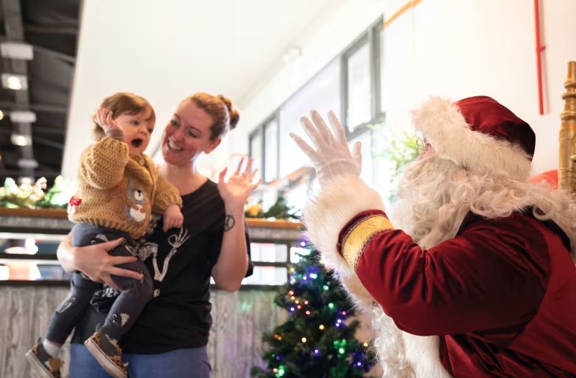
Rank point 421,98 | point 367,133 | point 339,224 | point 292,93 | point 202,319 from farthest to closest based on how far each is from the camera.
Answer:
point 292,93 → point 367,133 → point 421,98 → point 202,319 → point 339,224

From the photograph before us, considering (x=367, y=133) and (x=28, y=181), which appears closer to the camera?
(x=28, y=181)

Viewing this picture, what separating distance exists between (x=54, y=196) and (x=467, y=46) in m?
2.68

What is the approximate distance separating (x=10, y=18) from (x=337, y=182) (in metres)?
6.17

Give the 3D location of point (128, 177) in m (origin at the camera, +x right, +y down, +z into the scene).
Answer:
(-0.52, -0.04, 2.01)

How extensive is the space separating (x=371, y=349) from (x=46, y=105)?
8.85 metres

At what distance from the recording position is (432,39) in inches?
172

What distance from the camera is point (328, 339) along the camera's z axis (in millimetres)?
3193

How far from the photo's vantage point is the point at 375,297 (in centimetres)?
123

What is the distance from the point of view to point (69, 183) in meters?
3.53

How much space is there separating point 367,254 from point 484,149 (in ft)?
1.15

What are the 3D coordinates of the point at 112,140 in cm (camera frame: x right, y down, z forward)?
(-55, -15, 192)

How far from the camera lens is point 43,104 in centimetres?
945

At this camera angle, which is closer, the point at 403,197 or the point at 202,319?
the point at 403,197

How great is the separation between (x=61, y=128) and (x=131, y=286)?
9.76m

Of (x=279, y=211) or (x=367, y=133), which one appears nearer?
(x=279, y=211)

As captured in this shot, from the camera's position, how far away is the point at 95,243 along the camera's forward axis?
6.21 ft

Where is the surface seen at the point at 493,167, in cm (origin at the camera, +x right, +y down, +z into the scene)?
(44, -5, 132)

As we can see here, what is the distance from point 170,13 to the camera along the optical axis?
248 inches

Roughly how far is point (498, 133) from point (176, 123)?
1.14 m

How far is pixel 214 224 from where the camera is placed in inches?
79.0

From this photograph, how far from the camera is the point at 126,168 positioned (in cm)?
201

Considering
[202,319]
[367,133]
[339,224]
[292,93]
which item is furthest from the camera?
[292,93]
